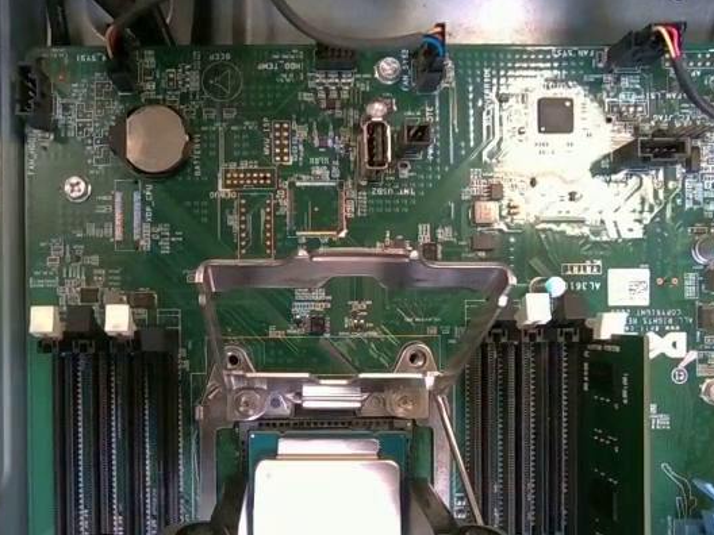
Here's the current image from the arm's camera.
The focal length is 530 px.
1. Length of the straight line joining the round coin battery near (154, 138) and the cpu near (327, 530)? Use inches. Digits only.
5.0
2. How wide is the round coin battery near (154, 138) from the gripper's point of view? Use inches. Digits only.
0.9
